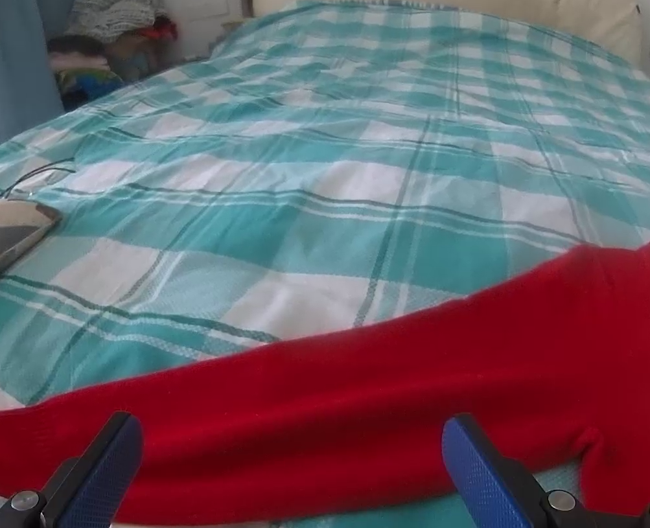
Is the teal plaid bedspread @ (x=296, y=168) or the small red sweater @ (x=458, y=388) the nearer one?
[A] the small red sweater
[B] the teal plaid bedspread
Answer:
[A] the small red sweater
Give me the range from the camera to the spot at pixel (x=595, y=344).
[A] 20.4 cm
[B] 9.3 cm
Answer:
[A] 20.4 cm
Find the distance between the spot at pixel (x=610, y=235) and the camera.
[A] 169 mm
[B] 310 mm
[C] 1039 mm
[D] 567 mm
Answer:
[B] 310 mm
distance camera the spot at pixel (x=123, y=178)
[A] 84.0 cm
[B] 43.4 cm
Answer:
[B] 43.4 cm
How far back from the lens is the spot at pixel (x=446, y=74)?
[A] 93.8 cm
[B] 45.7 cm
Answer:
[A] 93.8 cm
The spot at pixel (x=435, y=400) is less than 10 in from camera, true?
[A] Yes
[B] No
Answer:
[A] Yes
